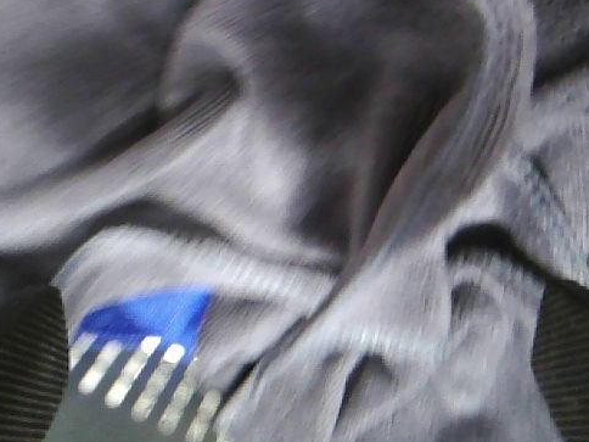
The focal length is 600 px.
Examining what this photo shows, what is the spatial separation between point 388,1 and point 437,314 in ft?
0.287

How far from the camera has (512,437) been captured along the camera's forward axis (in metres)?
0.189

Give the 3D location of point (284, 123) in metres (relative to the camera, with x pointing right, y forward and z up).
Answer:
(-0.003, 0.166, 0.027)

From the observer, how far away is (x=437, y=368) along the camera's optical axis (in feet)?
0.616

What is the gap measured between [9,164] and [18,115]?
14 millimetres

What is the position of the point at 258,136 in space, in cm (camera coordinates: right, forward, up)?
(-1.0, 17.2, 2.4)

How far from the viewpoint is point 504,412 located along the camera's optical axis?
0.189m

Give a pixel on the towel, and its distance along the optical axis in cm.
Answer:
(315,123), 16.8 cm

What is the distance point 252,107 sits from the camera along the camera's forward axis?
16.6cm

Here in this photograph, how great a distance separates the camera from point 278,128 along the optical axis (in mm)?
168

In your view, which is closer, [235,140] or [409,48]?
[409,48]

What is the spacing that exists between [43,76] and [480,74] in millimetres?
115

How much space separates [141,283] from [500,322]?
0.373 feet

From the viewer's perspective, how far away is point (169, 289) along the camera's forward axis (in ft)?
0.689

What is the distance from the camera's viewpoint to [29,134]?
166 mm

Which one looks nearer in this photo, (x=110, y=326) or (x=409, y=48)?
(x=409, y=48)

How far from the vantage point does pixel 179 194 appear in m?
0.192

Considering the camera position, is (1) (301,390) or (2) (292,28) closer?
(2) (292,28)
